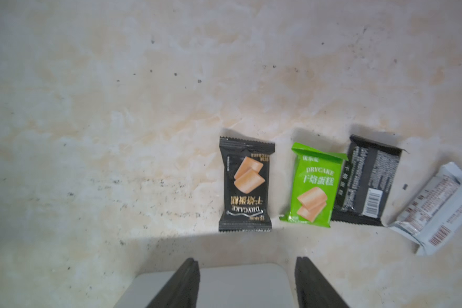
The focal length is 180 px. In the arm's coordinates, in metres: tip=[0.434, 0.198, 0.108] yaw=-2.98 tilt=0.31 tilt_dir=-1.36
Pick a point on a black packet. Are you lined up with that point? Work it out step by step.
Black packet: at (245, 215)
Where the gripper would land: (251, 199)
Gap right in the picture ≈ -0.006 m
Gap up in the picture ≈ -0.015 m
Picture right, in the arm's axes = (cos(yaw), sin(yaw)) = (cos(-2.98), sin(-2.98)) = (-0.987, -0.161)
Picture up, in the arm's axes = (-sin(yaw), cos(yaw)) = (0.161, -0.987)
Move = gap right × picture right + gap up × picture up = -0.006 × (-0.987, -0.161) + (-0.015) × (0.161, -0.987) = (0.004, 0.016) m
Goal = tip + move = (0.434, 0.198) + (0.004, 0.016) = (0.438, 0.214) m
Length of the move = √(0.004² + 0.016²) = 0.016 m
Lined up (within 0.02 m)? 0.016 < 0.02, so yes
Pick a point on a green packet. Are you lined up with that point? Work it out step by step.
Green packet: at (317, 168)
Where the gripper would land: (251, 199)
Gap right in the picture ≈ 0.064 m
Gap up in the picture ≈ 0.029 m
Picture right, in the arm's axes = (cos(yaw), sin(yaw)) = (cos(-2.98), sin(-2.98)) = (-0.987, -0.161)
Picture up, in the arm's axes = (-sin(yaw), cos(yaw)) = (0.161, -0.987)
Move = gap right × picture right + gap up × picture up = 0.064 × (-0.987, -0.161) + 0.029 × (0.161, -0.987) = (-0.058, -0.039) m
Goal = tip + move = (0.434, 0.198) + (-0.058, -0.039) = (0.376, 0.159) m
Length of the move = √((-0.058)² + (-0.039)²) = 0.070 m
Lined up (within 0.02 m)? 0.070 ≥ 0.02, so no
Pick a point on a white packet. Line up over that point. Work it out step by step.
White packet: at (450, 198)
Where the gripper would land: (251, 199)
Gap right in the picture ≈ 0.194 m
Gap up in the picture ≈ 0.002 m
Picture right, in the arm's axes = (cos(yaw), sin(yaw)) = (cos(-2.98), sin(-2.98)) = (-0.987, -0.161)
Picture up, in the arm's axes = (-sin(yaw), cos(yaw)) = (0.161, -0.987)
Move = gap right × picture right + gap up × picture up = 0.194 × (-0.987, -0.161) + 0.002 × (0.161, -0.987) = (-0.191, -0.033) m
Goal = tip + move = (0.434, 0.198) + (-0.191, -0.033) = (0.243, 0.165) m
Length of the move = √((-0.191)² + (-0.033)²) = 0.194 m
Lined up before the move (within 0.02 m)? 0.194 ≥ 0.02, so no
